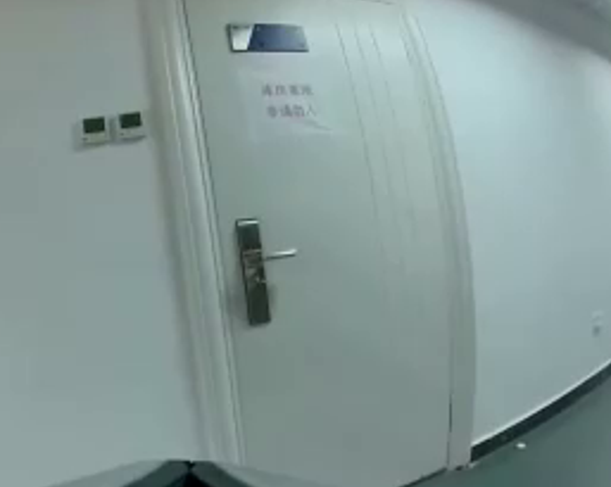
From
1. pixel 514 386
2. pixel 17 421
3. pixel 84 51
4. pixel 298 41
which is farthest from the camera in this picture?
pixel 514 386

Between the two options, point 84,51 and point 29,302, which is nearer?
point 29,302

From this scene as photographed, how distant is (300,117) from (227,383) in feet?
2.925

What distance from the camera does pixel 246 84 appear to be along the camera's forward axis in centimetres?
112.6

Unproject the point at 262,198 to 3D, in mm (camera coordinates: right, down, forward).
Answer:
(-129, -142, 1123)

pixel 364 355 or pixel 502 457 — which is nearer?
pixel 364 355

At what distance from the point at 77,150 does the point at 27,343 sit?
59.2cm

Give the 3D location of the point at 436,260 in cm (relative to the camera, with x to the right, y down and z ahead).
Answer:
(49.3, 5.7, 139.2)

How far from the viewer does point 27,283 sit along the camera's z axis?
2.626 feet

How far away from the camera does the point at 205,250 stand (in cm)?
102.6

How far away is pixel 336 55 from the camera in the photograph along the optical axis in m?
1.277

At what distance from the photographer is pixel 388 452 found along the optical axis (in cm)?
128.7

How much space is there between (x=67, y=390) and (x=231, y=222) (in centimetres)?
71.6

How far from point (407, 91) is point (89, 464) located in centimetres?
172.2

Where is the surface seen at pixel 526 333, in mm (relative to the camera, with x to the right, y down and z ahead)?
(1044, 388, 1625)

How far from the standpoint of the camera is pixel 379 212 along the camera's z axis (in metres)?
1.296

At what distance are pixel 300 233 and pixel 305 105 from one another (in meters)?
0.434

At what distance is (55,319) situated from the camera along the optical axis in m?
0.830

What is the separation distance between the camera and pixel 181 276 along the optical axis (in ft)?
3.262

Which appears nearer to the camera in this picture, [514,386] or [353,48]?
[353,48]

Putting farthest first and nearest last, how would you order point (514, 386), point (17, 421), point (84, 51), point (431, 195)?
point (514, 386)
point (431, 195)
point (84, 51)
point (17, 421)

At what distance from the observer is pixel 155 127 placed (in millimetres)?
986

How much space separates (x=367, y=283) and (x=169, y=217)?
0.692m
